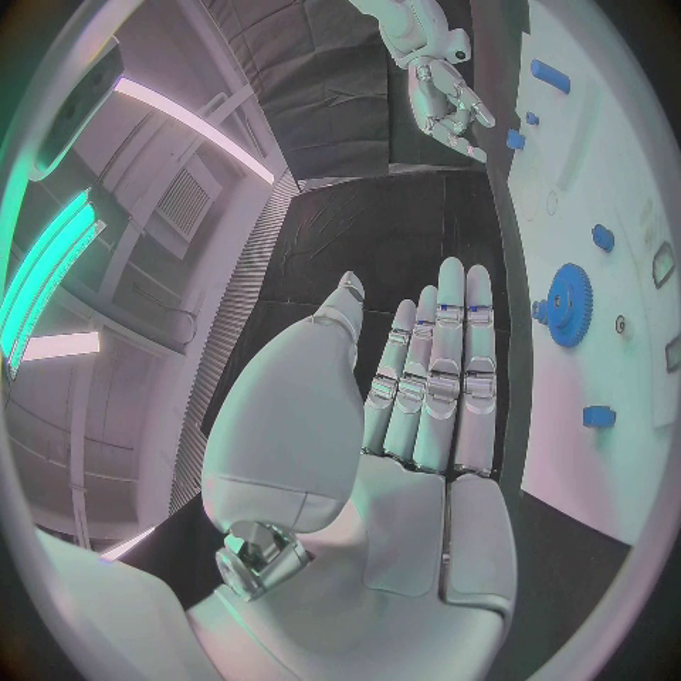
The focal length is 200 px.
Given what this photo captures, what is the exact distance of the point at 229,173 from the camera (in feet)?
6.249

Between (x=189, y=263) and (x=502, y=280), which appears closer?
(x=502, y=280)

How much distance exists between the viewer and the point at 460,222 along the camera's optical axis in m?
0.706

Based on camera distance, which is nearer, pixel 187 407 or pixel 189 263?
pixel 187 407

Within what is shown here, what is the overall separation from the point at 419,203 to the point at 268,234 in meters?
1.208

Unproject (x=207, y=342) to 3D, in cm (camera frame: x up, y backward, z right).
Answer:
(0.3, -134.4, -111.0)

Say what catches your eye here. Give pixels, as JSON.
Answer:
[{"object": "gear", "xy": [568, 301]}]

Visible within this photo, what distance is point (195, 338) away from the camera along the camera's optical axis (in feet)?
4.488

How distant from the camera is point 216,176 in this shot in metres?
1.739

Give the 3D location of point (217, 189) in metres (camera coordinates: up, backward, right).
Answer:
(1.516, -1.785, -1.549)

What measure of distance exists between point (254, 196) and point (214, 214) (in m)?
0.507

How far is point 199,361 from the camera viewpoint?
1316 millimetres

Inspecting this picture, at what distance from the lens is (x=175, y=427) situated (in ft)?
3.684

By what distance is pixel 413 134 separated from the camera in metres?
0.873

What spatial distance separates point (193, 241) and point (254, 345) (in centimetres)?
157.6

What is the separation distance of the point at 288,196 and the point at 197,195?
1.143m

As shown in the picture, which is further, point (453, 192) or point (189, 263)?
point (189, 263)

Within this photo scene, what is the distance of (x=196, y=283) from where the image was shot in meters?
1.529
